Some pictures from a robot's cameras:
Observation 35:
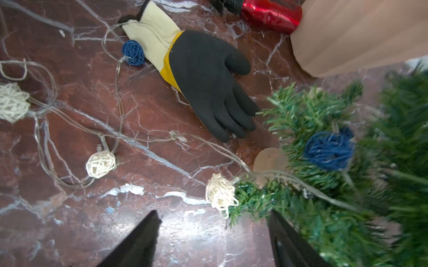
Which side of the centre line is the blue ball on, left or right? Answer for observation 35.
left
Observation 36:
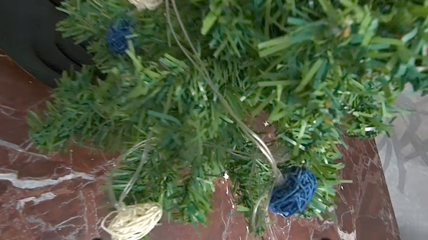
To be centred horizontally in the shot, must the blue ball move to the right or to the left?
left
